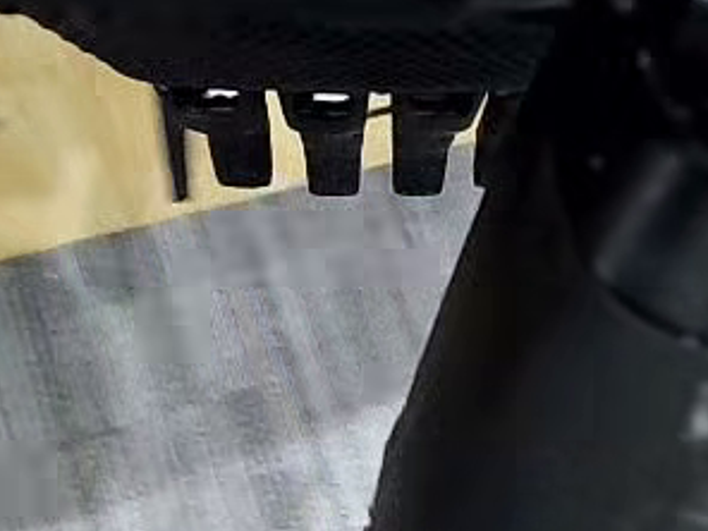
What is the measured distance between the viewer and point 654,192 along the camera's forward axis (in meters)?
0.048

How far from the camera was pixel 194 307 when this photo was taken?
63.8cm

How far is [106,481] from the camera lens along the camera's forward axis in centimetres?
60.0

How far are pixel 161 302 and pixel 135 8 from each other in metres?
0.589

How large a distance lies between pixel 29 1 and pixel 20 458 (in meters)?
0.606

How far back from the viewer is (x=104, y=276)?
0.635 meters

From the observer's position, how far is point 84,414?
1.998ft

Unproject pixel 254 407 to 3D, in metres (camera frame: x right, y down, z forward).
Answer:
(-0.083, 0.123, 0.625)

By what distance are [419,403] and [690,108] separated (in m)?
0.038

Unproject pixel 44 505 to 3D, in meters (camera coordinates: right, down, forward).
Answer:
(-0.244, 0.192, 0.592)

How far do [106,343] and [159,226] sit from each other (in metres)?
0.109

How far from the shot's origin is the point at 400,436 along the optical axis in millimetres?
75

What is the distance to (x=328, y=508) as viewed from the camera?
24.17 inches

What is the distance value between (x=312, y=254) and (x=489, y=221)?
1.971 feet

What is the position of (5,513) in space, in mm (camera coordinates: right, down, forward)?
(-272, 195, 588)

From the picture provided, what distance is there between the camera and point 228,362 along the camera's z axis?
2.070ft

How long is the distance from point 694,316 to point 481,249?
0.062 ft

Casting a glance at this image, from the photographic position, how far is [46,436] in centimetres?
60.3
